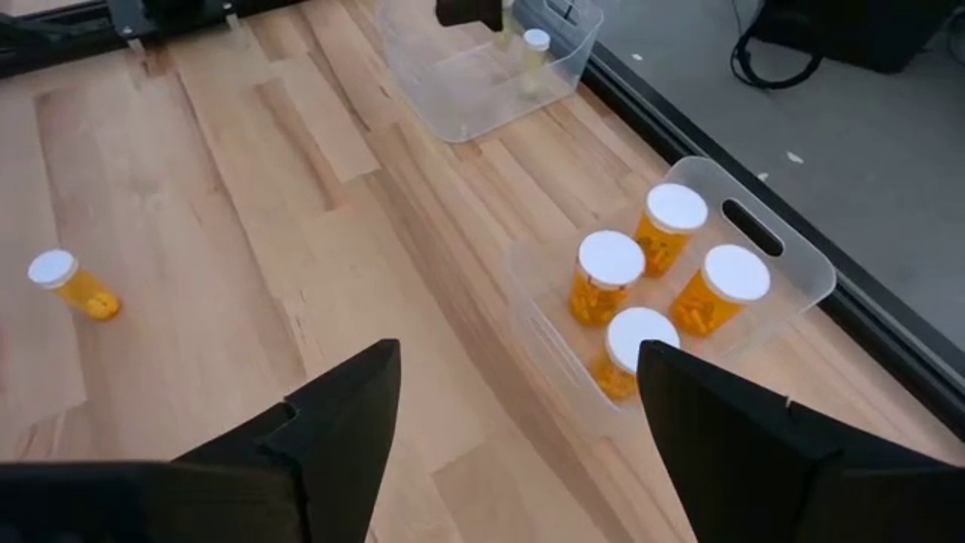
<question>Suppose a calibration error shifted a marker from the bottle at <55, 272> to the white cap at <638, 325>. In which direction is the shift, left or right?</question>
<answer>Right.</answer>
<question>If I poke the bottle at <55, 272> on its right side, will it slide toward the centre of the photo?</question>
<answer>No.</answer>
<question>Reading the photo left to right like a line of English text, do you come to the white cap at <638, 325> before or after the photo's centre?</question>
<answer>After.</answer>
